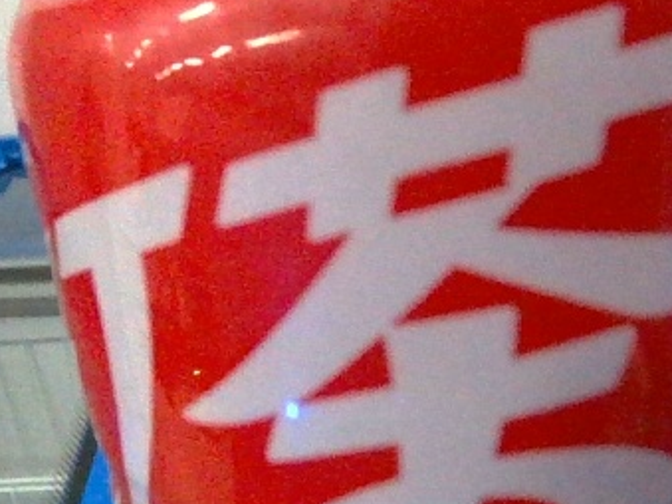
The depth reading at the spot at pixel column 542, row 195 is 6.2 cm.
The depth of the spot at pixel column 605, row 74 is 6.1 cm.
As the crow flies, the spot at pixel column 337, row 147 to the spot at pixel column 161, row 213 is 1.7 cm.
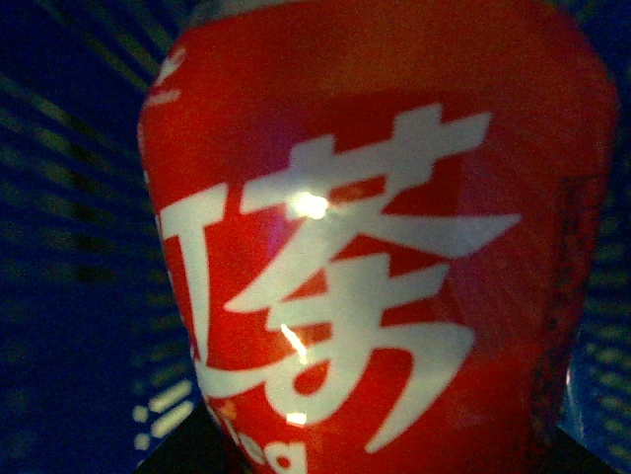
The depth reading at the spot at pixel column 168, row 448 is 6.9 cm.
